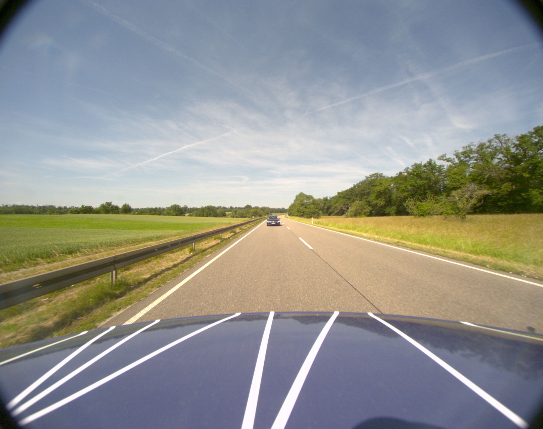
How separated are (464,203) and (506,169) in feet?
139

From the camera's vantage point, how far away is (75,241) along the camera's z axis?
18259 millimetres

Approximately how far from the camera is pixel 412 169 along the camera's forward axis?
64.2 meters

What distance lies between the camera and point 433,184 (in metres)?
66.6

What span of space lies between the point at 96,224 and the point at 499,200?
10138 centimetres

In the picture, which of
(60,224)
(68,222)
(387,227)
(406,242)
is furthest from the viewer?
(68,222)

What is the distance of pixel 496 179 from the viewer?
139 feet

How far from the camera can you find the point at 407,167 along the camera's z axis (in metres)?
71.6

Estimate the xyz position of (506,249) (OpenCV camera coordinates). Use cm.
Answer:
(959, 136, 784)

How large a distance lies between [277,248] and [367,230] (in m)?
11.4

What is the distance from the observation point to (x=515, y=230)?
10.9 meters

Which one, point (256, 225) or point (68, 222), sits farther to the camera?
point (68, 222)

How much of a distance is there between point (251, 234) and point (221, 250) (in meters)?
7.29

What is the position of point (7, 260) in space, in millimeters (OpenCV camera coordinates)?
(-15002, 2460, 10799)

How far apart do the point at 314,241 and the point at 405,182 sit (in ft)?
235

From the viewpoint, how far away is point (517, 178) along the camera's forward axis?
1541 inches

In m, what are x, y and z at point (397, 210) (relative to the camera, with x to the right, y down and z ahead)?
(50.45, -2.39, 76.83)

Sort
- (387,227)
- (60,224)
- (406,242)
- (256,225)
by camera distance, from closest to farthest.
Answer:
(406,242), (387,227), (256,225), (60,224)

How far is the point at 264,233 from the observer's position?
55.6 ft

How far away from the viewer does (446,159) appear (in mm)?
62704

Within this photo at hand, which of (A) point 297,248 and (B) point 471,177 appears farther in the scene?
(B) point 471,177

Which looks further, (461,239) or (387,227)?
(387,227)

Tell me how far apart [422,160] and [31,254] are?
89348 mm
